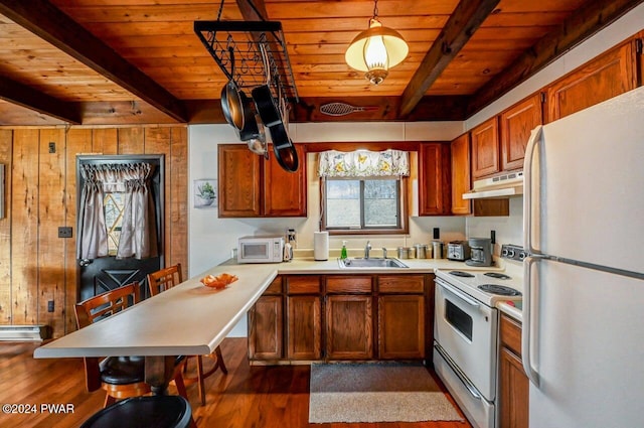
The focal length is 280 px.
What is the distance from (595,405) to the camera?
92 cm

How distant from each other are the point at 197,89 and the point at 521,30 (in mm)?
2677

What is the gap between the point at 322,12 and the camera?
65.2 inches

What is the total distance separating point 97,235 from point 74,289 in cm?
65

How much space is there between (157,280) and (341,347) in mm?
1602

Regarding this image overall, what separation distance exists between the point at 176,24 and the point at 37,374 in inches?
121

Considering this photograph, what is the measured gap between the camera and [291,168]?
7.47 ft

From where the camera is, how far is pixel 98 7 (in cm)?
161

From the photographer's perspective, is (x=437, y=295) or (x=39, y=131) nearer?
(x=437, y=295)

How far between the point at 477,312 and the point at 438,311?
25.4 inches

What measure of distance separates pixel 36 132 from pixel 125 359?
3035 millimetres

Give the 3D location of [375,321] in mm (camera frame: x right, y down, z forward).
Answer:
(476, 952, 2480)

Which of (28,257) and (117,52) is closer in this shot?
(117,52)

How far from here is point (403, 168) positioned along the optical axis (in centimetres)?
304

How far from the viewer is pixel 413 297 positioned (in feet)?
8.12

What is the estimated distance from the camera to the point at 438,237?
3.08 m

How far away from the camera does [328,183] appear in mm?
3191

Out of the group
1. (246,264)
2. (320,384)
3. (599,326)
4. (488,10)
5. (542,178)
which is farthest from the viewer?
(246,264)

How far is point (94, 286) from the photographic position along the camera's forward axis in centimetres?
304

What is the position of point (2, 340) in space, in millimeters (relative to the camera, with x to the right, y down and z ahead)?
(-3363, 1334, 2951)

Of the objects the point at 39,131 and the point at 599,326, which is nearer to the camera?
the point at 599,326

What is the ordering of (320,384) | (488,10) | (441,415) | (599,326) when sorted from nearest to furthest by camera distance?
1. (599,326)
2. (488,10)
3. (441,415)
4. (320,384)

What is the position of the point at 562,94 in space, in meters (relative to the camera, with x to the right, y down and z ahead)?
(1.32, -0.66, 1.54)
